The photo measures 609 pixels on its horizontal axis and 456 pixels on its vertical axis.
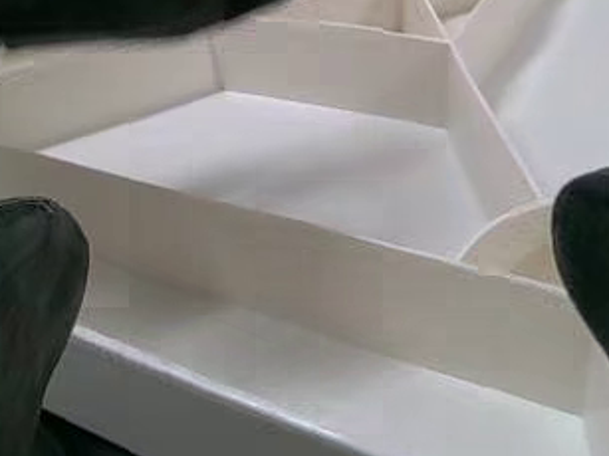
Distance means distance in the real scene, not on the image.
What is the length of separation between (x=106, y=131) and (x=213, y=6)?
0.140 m

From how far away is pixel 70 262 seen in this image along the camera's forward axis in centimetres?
9.6

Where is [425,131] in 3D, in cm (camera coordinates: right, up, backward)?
(3.8, 3.1, -25.2)

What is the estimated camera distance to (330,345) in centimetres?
17.6

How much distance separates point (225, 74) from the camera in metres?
0.290

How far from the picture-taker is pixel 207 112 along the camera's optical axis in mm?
286

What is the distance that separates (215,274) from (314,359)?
32 mm

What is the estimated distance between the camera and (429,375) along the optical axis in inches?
6.54

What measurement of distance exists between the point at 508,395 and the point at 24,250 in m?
0.107

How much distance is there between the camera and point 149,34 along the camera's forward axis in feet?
0.511

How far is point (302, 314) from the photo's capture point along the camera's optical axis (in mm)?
180

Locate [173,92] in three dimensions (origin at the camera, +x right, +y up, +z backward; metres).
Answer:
(-0.048, 0.050, -0.287)

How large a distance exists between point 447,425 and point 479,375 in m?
0.013

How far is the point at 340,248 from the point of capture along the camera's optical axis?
16.4 cm

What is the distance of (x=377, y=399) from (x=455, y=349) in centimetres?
1.8

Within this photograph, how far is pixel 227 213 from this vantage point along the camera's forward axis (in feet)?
0.579

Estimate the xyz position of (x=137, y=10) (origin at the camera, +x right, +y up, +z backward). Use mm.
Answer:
(-32, 42, -150)
